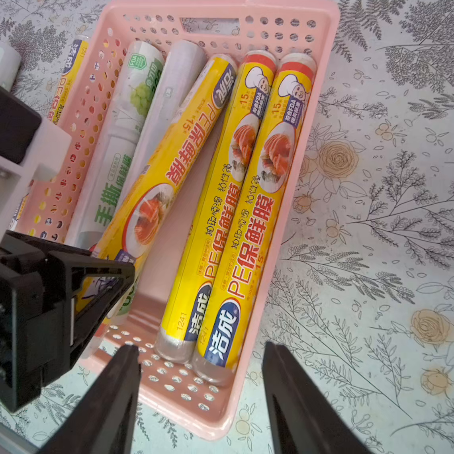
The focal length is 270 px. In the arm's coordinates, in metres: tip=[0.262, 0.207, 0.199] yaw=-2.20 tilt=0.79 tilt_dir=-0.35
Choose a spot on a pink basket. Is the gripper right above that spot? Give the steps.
Pink basket: at (284, 24)
Going straight down, the gripper lands at: (246, 324)
Error right in the image ≈ 0.050 m
Error up in the image ≈ 0.257 m
Image right, in the arm's axes = (cos(yaw), sin(yaw)) = (cos(-2.20), sin(-2.20)) = (-0.589, -0.808)
Image up, in the arm's axes = (-sin(yaw), cos(yaw)) = (0.808, -0.589)
Move = error right × image right + error up × image up = 0.050 × (-0.589, -0.808) + 0.257 × (0.808, -0.589) = (0.178, -0.192) m
Target = tip + move = (0.262, 0.207) + (0.178, -0.192) = (0.440, 0.015) m
Length of the move = √(0.178² + (-0.192)²) = 0.262 m
Lined up (within 0.02 m)? 0.262 ≥ 0.02, so no
